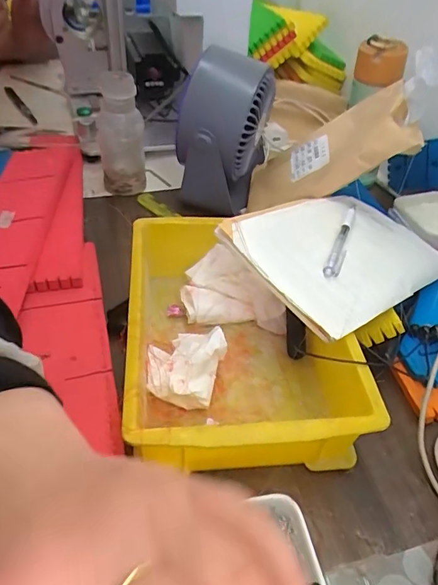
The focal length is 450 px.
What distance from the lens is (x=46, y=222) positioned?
0.495 metres

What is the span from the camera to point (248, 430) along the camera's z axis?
0.957ft

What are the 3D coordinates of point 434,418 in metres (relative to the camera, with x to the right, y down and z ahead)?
(0.182, 0.106, 0.378)

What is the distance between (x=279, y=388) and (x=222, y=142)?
278 mm

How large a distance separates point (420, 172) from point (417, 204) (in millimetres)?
66

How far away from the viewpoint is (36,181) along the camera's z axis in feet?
1.826

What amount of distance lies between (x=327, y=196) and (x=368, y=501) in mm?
311

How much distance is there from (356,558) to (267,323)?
8.13 inches

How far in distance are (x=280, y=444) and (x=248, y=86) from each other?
44.4cm

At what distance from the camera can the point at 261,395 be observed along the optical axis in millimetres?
395

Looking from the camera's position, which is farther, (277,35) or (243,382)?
(277,35)

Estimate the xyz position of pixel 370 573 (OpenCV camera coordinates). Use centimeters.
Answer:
(10.1, 18.7, 30.0)

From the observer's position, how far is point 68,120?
2.214 ft

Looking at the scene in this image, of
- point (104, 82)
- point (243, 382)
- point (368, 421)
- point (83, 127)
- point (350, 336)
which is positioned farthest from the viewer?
point (83, 127)

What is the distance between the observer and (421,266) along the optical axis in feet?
1.451

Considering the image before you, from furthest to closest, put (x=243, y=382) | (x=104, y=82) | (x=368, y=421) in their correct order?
(x=104, y=82)
(x=243, y=382)
(x=368, y=421)

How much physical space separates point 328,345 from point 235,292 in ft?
0.418

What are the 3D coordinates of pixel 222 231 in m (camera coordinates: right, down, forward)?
(0.003, -0.055, 0.405)

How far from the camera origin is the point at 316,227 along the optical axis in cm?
43.5

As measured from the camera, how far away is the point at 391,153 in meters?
0.454

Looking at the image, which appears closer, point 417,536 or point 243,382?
point 417,536

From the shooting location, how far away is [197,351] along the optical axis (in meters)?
0.377

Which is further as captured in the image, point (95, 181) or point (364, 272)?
point (95, 181)
